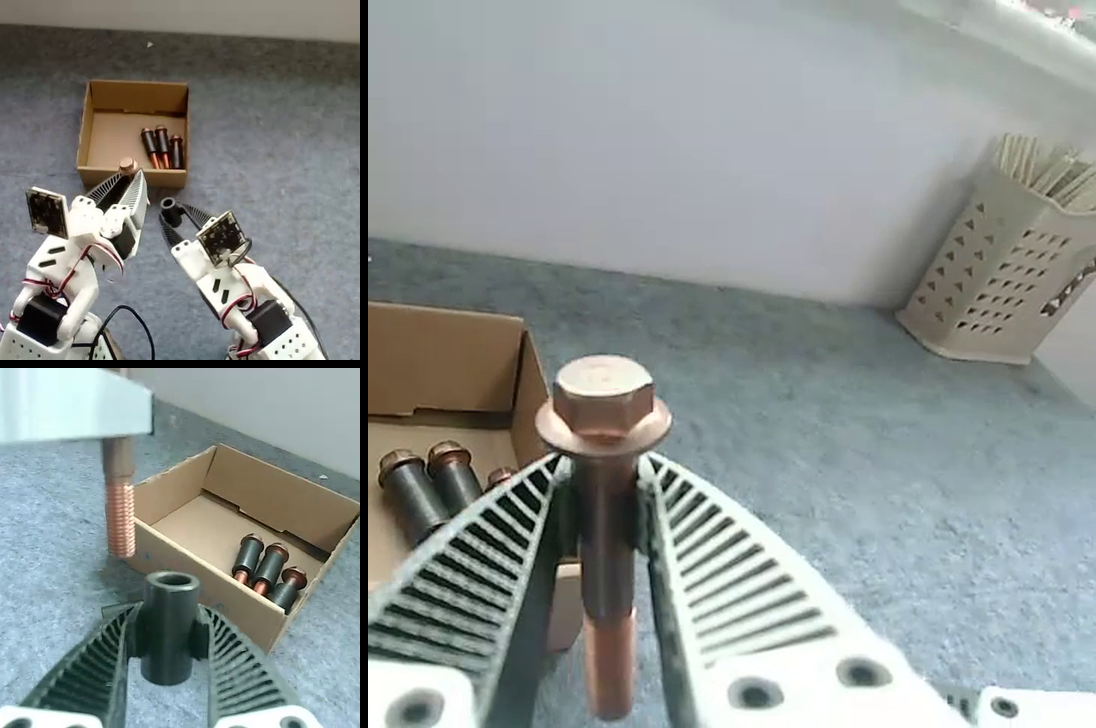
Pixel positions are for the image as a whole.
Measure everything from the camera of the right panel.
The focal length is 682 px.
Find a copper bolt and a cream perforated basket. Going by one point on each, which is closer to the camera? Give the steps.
Copper bolt: at (599, 531), depth ~ 12.2 cm
Cream perforated basket: at (1019, 250), depth ~ 59.0 cm
Compare the depths: 12.2 < 59.0
Closer to the camera: copper bolt
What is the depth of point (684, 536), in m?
0.103
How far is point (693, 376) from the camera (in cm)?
47.1
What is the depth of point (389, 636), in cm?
8.5
